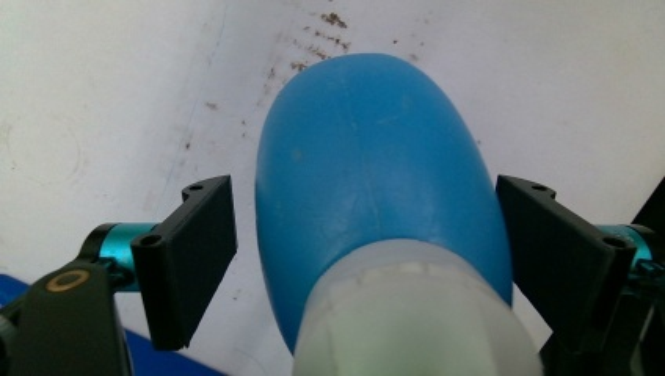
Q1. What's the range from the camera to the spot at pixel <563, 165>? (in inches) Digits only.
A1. 8.8

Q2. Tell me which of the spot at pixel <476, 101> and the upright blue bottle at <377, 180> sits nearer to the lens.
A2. upright blue bottle at <377, 180>

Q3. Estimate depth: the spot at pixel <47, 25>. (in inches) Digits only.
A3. 8.5

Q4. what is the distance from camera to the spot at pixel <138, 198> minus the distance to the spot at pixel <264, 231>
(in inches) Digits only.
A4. 6.6

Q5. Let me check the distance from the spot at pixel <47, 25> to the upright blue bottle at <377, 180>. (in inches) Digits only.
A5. 10.5

